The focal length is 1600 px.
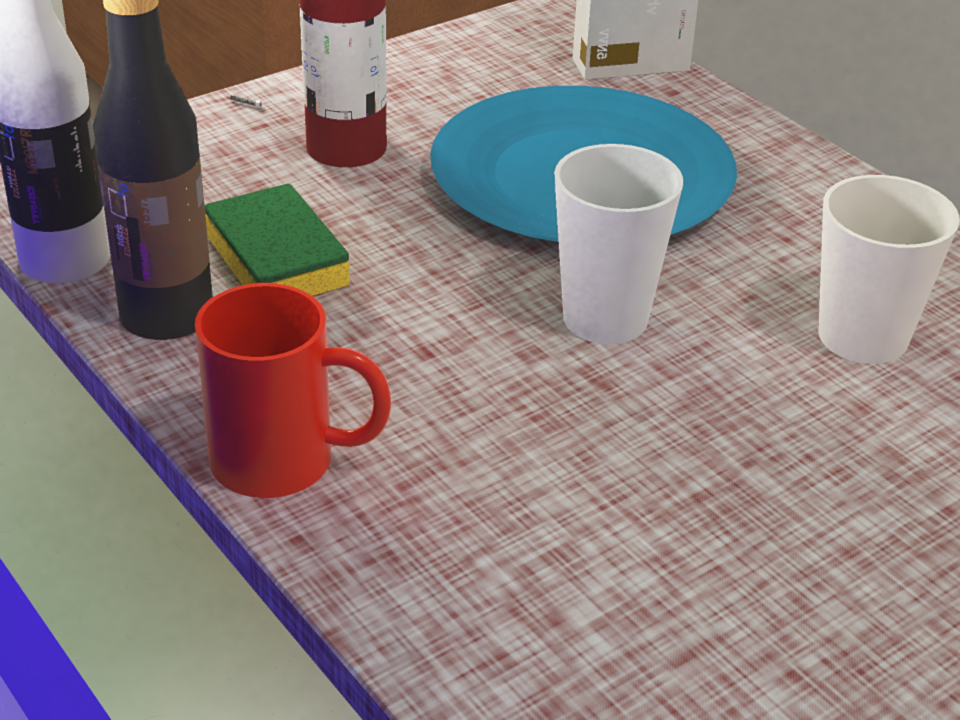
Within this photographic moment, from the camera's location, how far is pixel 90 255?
1048 mm

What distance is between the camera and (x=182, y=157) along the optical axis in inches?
36.83

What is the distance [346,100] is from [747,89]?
1.753 m

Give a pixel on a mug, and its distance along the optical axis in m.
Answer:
[275,394], 0.849 m

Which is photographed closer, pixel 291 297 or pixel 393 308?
pixel 291 297

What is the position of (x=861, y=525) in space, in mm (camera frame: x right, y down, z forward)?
(212, 92, 888)

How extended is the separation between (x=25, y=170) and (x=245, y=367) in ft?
0.846

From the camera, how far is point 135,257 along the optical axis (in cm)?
96.6

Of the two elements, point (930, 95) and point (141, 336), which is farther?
point (930, 95)

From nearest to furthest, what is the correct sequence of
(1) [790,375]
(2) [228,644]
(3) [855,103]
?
(1) [790,375], (2) [228,644], (3) [855,103]

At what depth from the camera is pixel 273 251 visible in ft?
3.406

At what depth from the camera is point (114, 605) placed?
1786mm

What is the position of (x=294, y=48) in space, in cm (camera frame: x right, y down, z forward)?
(-25.2, -42.3, 217.6)

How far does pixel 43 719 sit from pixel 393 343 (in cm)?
55.1

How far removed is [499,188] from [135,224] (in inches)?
11.67

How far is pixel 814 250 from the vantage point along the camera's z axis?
1.103 m

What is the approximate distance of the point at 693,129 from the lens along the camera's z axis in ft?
3.943

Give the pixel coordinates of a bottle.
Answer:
(150, 180)

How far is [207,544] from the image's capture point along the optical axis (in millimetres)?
1865
